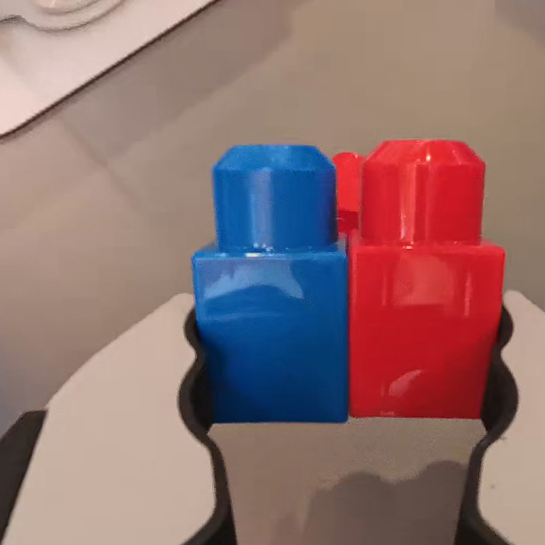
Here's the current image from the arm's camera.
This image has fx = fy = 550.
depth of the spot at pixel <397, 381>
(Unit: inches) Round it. 4
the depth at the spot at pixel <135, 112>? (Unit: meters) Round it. 0.35
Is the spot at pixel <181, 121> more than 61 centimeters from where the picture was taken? No
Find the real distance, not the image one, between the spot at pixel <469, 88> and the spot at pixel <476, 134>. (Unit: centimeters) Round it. 3
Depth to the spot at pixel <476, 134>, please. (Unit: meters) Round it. 0.27
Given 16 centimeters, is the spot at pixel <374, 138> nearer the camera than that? No
